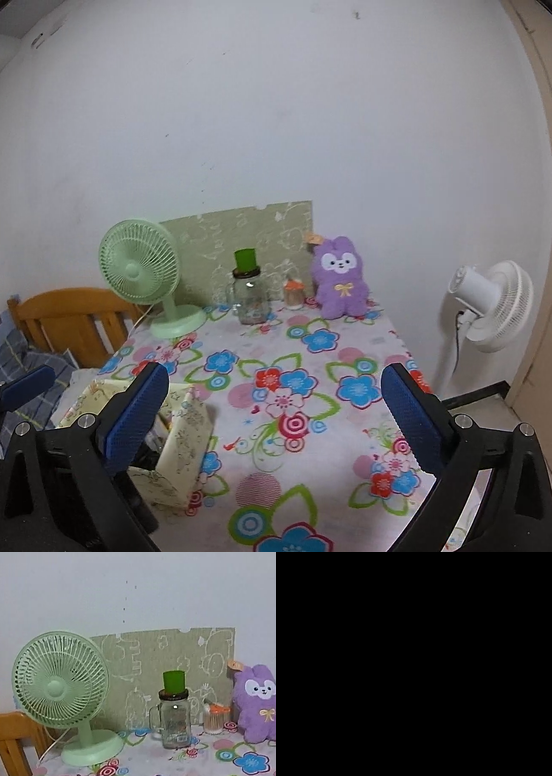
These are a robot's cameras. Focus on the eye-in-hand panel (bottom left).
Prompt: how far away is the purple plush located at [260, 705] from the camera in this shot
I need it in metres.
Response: approx. 0.596 m

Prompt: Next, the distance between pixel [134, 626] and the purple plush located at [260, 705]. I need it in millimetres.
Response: approx. 395 mm

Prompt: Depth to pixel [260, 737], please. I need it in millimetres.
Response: approx. 579 mm

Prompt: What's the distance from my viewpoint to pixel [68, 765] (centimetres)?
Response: approx. 60.1 cm

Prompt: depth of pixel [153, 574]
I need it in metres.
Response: approx. 0.685 m

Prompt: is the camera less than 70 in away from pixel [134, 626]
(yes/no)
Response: yes

